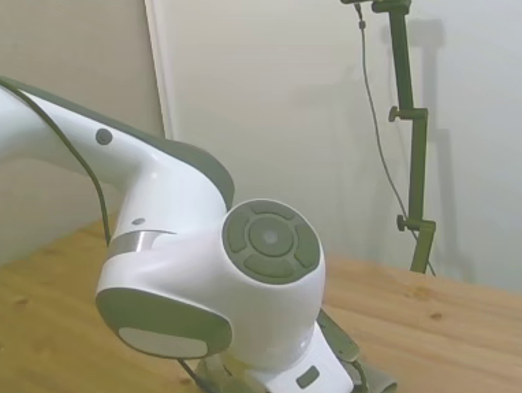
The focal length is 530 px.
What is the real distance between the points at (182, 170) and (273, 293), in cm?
14.2
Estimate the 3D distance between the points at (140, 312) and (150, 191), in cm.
10.3
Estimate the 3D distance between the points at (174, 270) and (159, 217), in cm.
5.4
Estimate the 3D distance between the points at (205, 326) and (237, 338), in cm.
4.2
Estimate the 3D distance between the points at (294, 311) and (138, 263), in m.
0.118
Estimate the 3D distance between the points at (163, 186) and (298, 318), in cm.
15.0
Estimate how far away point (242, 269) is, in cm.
35.9
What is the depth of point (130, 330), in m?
0.403
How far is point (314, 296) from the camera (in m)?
0.379
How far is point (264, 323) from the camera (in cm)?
38.3
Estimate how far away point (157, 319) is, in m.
0.386
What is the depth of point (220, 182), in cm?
47.3
